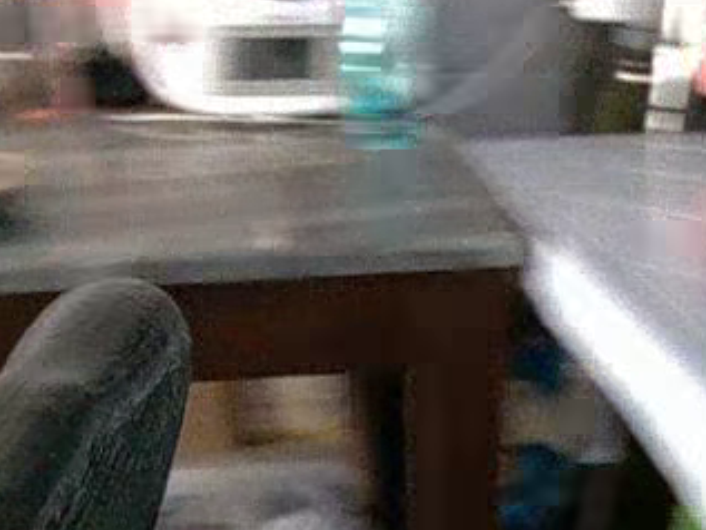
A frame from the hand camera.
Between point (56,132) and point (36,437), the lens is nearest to point (36,437).
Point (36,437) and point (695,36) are 0.824 m apart.
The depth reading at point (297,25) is 0.933 m.
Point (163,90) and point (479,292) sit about 0.478 m from each other.
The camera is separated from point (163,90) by 0.920 m.
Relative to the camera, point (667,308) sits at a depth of 0.424 m.
